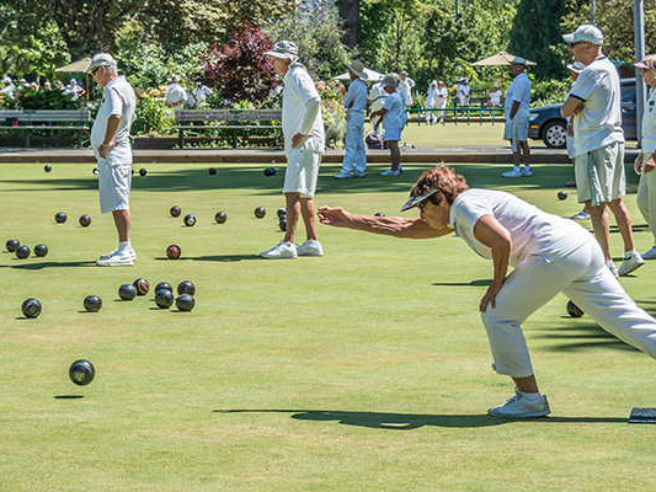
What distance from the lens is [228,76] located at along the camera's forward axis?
1200 inches

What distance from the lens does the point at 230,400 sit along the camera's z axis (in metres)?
5.58

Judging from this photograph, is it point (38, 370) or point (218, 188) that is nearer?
point (38, 370)

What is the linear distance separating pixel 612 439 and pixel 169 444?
1.95m

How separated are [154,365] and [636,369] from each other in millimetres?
2795

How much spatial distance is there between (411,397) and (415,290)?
3.46 meters

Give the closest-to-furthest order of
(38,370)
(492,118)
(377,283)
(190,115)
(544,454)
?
(544,454)
(38,370)
(377,283)
(190,115)
(492,118)

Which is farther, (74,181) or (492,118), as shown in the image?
(492,118)

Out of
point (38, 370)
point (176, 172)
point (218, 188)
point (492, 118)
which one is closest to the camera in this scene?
point (38, 370)

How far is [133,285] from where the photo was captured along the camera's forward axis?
8718mm

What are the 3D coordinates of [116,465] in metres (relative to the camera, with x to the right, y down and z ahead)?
(-0.88, 0.91, 4.48)

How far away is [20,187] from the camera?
767 inches

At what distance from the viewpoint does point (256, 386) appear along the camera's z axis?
588cm

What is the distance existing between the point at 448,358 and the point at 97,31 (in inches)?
1644

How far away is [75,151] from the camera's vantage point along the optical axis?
1078 inches

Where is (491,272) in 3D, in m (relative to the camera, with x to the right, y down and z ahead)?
(1.52, 0.25, 10.02)

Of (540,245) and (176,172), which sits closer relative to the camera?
(540,245)

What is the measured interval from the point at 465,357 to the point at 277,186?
1283 cm

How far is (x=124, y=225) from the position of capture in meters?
10.4

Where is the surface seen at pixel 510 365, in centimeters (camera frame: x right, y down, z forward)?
(85, 56, 506)

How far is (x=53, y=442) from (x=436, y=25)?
6315 centimetres

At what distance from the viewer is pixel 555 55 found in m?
66.6

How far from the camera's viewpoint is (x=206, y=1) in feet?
156
